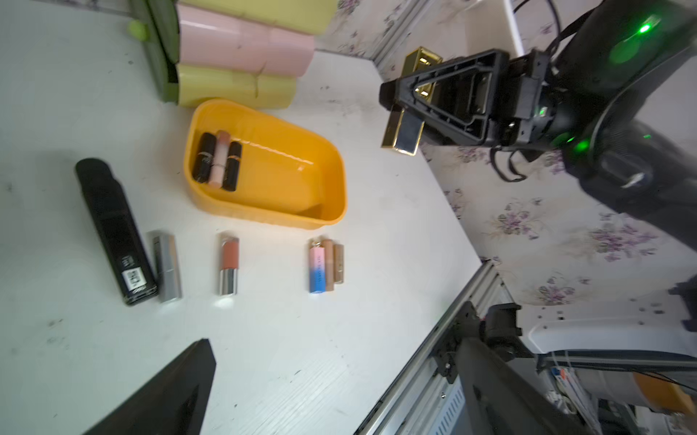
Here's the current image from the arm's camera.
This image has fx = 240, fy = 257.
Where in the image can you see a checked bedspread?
I don't see any checked bedspread in this image.
Does this frame include the gold lipstick?
yep
Where in the image can you see a silver lipstick?
168,268
At which pixel can you see a black tube, and how far away, in cm?
113,233, 25.2 centimetres
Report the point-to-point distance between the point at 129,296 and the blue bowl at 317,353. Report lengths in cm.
I don't see a blue bowl.
Does the point at 330,122 sit beyond the 90 centimetres mark from the camera?
nope
